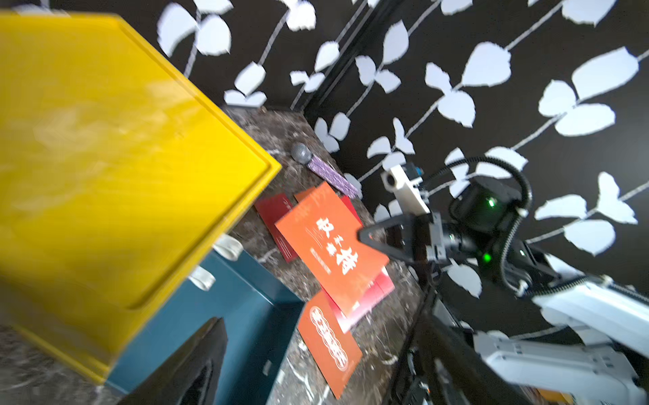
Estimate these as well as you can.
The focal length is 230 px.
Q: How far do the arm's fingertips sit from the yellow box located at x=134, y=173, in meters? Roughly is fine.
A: 0.15 m away.
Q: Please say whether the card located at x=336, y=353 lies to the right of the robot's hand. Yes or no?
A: yes
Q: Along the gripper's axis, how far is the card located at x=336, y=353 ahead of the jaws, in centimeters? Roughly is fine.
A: That'd be 19 cm.
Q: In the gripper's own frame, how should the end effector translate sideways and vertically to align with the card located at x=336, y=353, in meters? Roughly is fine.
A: The gripper should go 0.03 m to the right and 0.35 m down.
